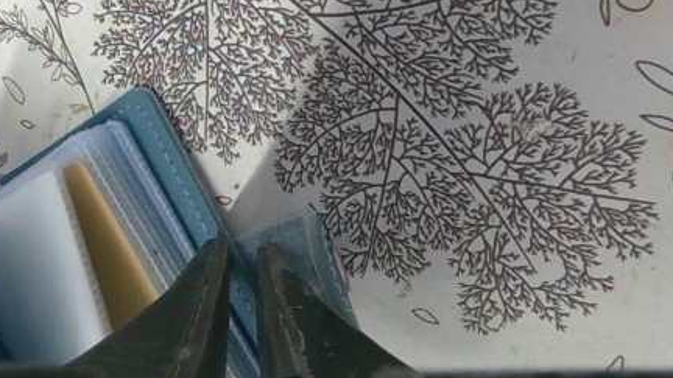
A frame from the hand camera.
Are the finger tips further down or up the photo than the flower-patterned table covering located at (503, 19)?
The finger tips are further down in the photo.

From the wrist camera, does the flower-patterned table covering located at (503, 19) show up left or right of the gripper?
Confirmed: right.

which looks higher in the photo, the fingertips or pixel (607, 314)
The fingertips are higher in the photo.

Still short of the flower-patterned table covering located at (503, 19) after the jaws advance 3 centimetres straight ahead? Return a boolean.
false

